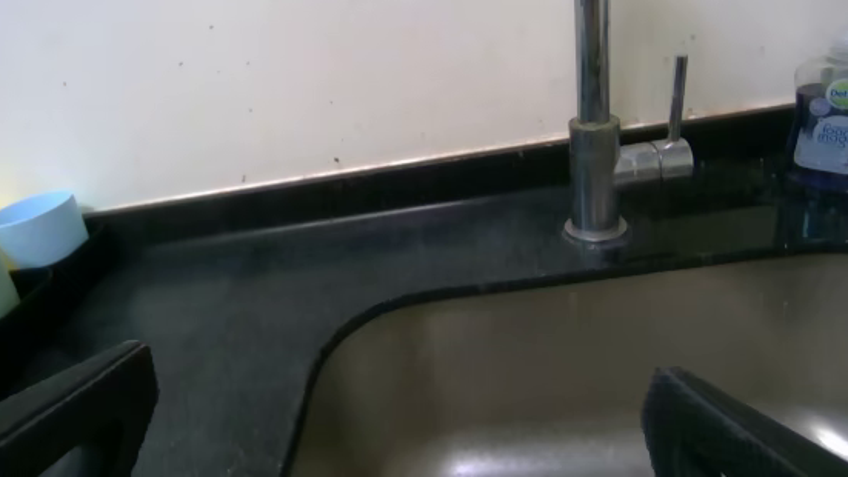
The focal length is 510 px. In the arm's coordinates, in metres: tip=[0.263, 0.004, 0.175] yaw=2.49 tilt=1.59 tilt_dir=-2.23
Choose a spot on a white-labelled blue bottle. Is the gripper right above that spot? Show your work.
White-labelled blue bottle: pixel (844, 117)
Going straight down, the gripper lands: below the picture
Offset right in the picture ≈ 0.312 m
Offset up in the picture ≈ 0.296 m
Picture right, in the arm's axes = (cos(yaw), sin(yaw)) = (cos(2.49), sin(2.49)) = (-0.795, 0.606)
Picture up, in the arm's axes = (-sin(yaw), cos(yaw)) = (-0.606, -0.795)
Move = offset right × picture right + offset up × picture up = 0.312 × (-0.795, 0.606) + 0.296 × (-0.606, -0.795) = (-0.427, -0.046) m
Goal = tip + move = (0.263, 0.004) + (-0.427, -0.046) = (-0.164, -0.042) m
Length of the move = √((-0.427)² + (-0.046)²) = 0.429 m
Lined up (within 0.02 m)? 0.429 ≥ 0.02, so no
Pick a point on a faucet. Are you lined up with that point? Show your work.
Faucet: pixel (588, 106)
Going straight down, the gripper lands: below the picture
Offset right in the picture ≈ 0.121 m
Offset up in the picture ≈ 0.282 m
Picture right, in the arm's axes = (cos(yaw), sin(yaw)) = (cos(2.49), sin(2.49)) = (-0.795, 0.606)
Picture up, in the arm's axes = (-sin(yaw), cos(yaw)) = (-0.606, -0.795)
Move = offset right × picture right + offset up × picture up = 0.121 × (-0.795, 0.606) + 0.282 × (-0.606, -0.795) = (-0.267, -0.151) m
Goal = tip + move = (0.263, 0.004) + (-0.267, -0.151) = (-0.004, -0.147) m
Length of the move = √((-0.267)² + (-0.151)²) = 0.307 m
Lined up (within 0.02 m)? 0.307 ≥ 0.02, so no
